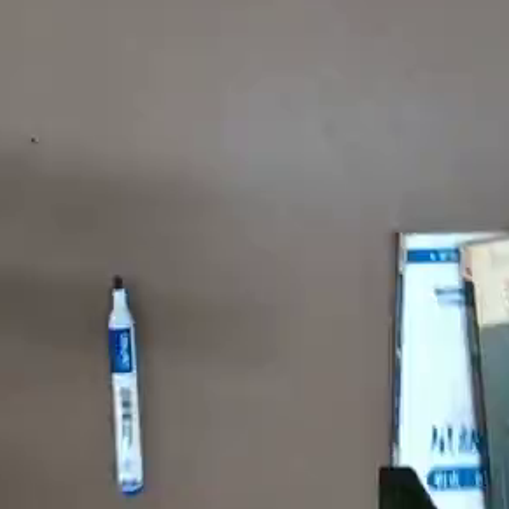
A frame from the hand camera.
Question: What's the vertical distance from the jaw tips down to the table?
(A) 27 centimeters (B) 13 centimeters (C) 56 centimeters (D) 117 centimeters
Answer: A

